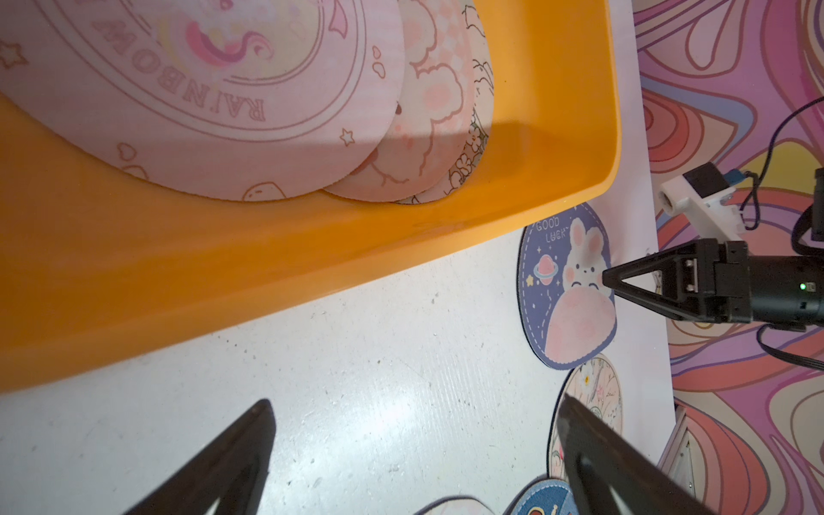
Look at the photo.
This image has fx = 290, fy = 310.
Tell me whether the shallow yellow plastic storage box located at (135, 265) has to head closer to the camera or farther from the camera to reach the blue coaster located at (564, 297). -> farther
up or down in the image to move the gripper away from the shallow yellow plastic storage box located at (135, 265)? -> down
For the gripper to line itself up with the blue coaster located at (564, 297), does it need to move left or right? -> right
